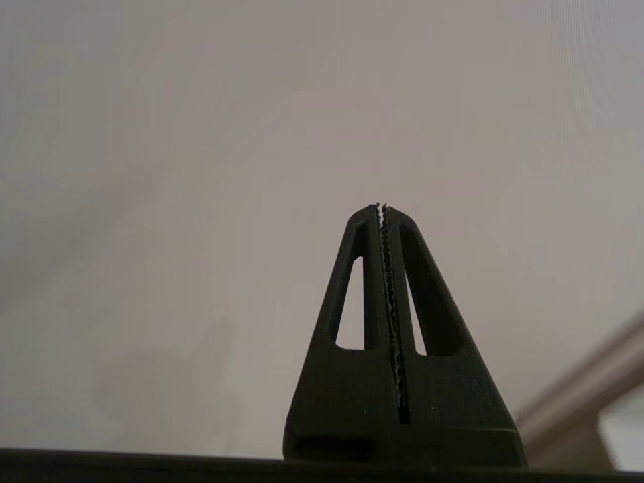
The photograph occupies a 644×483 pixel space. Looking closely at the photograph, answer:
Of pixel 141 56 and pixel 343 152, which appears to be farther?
pixel 343 152

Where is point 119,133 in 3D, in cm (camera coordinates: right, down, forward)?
(-11.7, -6.2, 25.1)

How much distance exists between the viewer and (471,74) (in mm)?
241

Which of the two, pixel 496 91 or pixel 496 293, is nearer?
pixel 496 91

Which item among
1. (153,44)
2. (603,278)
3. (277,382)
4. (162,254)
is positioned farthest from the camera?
(277,382)

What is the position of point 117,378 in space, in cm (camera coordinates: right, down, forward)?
(-21.7, 14.5, 45.8)

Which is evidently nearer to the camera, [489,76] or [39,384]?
[489,76]

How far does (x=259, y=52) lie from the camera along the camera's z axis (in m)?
0.22

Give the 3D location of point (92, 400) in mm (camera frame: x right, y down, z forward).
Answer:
(-263, 183, 496)

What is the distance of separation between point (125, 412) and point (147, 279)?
0.28 meters

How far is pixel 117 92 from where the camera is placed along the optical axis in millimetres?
233

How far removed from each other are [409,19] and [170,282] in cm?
25.9

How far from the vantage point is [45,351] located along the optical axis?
0.41 metres

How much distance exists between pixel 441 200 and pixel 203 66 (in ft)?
0.59

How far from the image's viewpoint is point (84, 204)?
286 millimetres

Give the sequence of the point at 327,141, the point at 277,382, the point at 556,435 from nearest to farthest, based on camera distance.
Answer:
1. the point at 327,141
2. the point at 277,382
3. the point at 556,435

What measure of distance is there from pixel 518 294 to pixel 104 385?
44.3 centimetres

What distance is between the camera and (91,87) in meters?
0.23

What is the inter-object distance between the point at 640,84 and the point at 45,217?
38.9cm

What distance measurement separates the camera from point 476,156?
0.928 ft

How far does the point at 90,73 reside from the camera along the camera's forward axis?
22.4cm

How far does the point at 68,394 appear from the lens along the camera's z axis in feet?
1.57

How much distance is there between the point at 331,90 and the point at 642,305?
0.41 m
